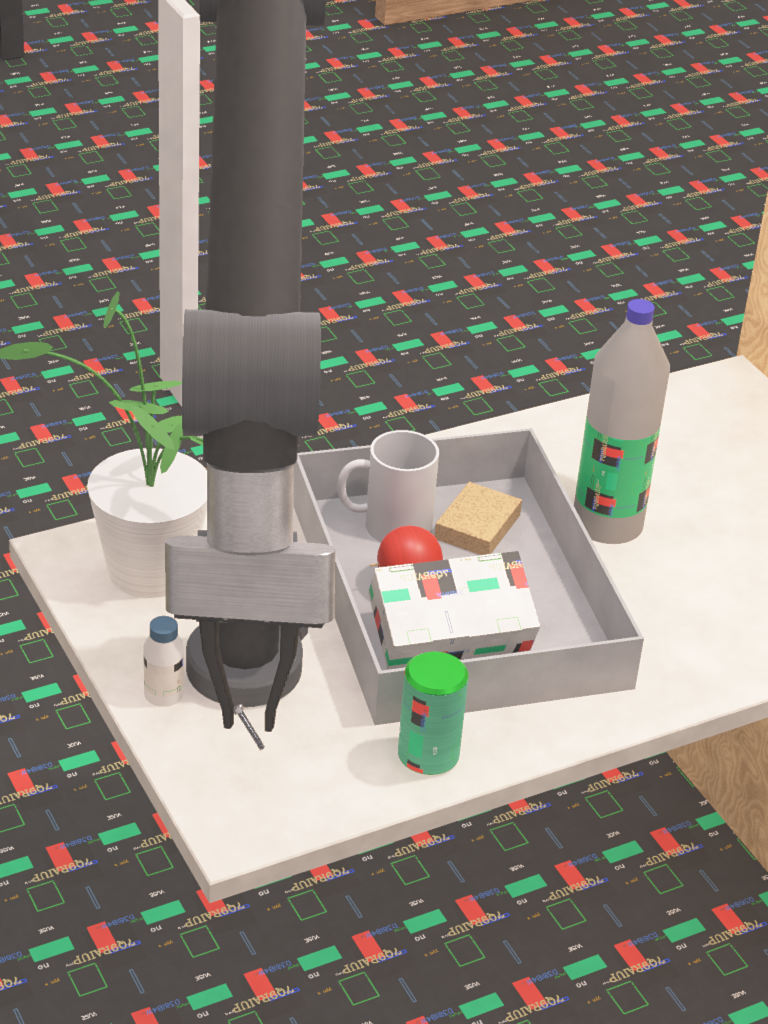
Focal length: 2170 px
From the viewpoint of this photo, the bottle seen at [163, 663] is 231 cm away.
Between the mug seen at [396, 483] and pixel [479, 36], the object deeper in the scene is pixel [479, 36].
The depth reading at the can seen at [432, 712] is 223 cm.
